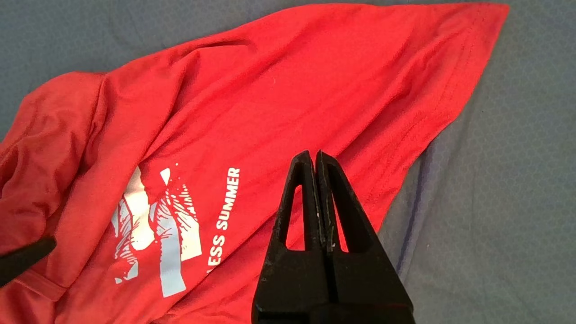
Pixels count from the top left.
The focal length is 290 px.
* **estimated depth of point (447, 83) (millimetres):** 249
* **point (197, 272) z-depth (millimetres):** 277
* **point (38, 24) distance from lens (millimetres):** 300
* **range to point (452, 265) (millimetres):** 272
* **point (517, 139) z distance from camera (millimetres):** 261
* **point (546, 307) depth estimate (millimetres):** 267
